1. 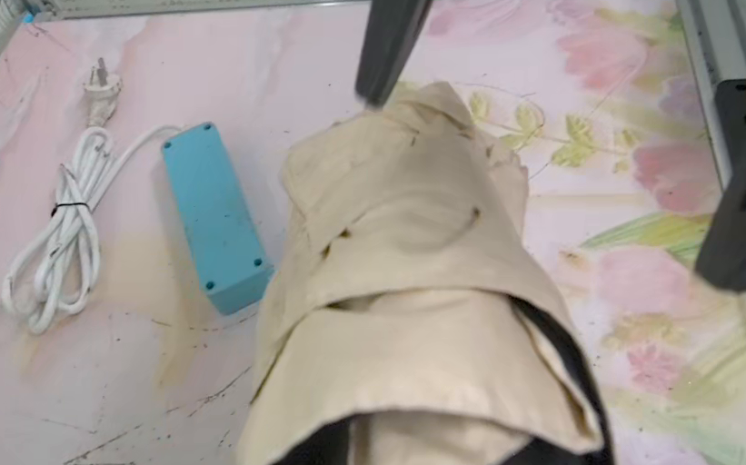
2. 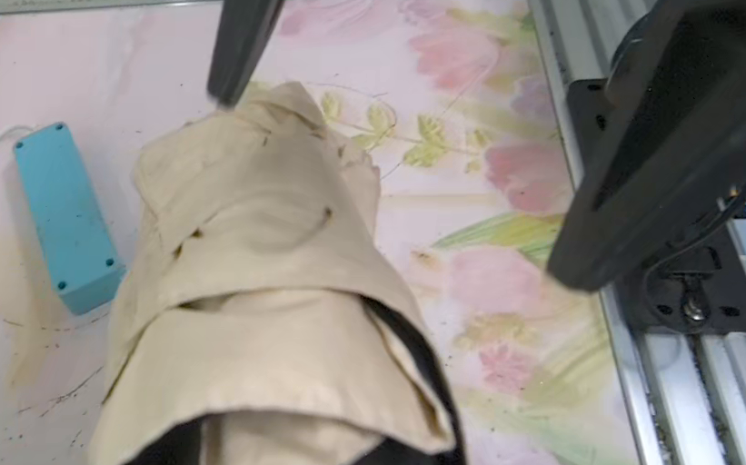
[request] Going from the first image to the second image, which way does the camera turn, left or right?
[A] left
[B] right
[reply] B
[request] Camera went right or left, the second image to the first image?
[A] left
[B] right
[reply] A
